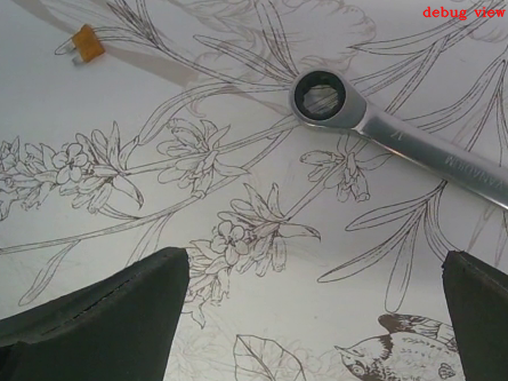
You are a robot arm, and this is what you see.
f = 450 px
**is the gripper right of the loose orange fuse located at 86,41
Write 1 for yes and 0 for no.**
1

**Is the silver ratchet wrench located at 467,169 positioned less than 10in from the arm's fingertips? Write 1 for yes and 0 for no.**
1

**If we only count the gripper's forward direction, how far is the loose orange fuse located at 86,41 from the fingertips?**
roughly 5.9in

